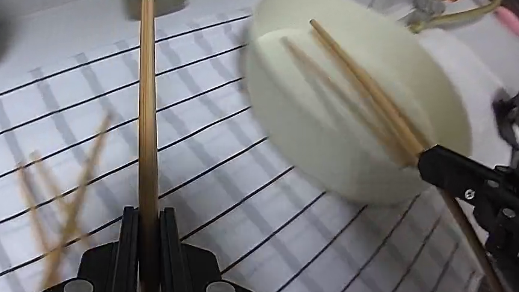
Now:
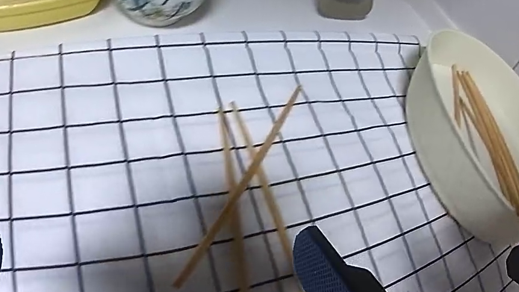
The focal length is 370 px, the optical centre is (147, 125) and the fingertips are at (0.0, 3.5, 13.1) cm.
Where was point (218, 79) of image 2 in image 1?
[16, 131]
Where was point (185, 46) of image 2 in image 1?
out of view
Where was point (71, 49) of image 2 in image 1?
out of view
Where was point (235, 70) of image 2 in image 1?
[33, 114]
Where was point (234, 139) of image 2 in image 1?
[40, 194]
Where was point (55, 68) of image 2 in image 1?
out of view
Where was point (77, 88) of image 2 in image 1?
out of view
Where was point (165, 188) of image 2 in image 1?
out of view
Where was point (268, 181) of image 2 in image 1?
[87, 230]
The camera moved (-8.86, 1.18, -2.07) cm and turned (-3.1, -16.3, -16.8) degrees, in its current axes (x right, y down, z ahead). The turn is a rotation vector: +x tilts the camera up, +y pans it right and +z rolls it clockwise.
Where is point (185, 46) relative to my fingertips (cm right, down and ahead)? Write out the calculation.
Same point in image 1: out of view, so can't triangulate
Depth ≈ 36.3 cm
Right of the camera ≈ 3.7 cm
Down from the camera ≈ -7.9 cm
Offset = (right, down, depth) - fingertips = (3.7, -7.9, 36.3) - (0.0, 3.5, 13.1) = (3.7, -11.4, 23.2) cm
Between the fingers? no
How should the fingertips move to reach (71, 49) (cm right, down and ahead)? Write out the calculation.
Same point in image 1: out of view, so can't triangulate
Depth ≈ 34.7 cm
Right of the camera ≈ -7.4 cm
Down from the camera ≈ -7.3 cm
Offset = (right, down, depth) - fingertips = (-7.4, -7.3, 34.7) - (0.0, 3.5, 13.1) = (-7.4, -10.8, 21.6) cm
Between the fingers? no
